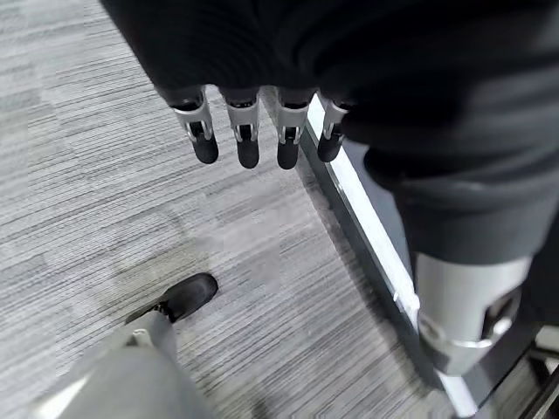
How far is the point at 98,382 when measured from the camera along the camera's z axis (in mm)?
244

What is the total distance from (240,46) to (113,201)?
24.05 inches

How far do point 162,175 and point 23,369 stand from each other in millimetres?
439

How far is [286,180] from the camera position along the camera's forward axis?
0.691m

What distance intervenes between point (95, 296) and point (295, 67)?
0.626 meters

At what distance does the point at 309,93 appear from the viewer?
0.403ft

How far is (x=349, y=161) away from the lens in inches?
22.25

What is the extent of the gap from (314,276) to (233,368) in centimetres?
27.6

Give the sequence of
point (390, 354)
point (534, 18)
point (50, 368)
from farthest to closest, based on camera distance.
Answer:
point (390, 354)
point (50, 368)
point (534, 18)

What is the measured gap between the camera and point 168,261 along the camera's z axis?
58.5 cm

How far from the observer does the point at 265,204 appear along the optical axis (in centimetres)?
66.6

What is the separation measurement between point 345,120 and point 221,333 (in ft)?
2.009

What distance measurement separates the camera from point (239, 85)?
0.088 metres

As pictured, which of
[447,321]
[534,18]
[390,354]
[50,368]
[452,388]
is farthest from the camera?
[390,354]

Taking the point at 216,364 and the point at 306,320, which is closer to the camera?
the point at 216,364

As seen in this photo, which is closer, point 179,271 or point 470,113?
point 470,113

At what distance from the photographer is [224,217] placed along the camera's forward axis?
631 millimetres

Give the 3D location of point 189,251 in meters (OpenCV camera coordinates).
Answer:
(-0.212, 0.057, 0.599)

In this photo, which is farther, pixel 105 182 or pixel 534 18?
pixel 105 182

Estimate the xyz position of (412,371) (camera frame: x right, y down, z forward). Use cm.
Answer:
(34.0, 39.1, 73.5)

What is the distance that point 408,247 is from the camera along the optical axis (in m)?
0.060

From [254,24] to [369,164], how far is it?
0.125 feet

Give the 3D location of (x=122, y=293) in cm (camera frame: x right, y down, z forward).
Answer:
(-32.9, 13.7, 55.2)
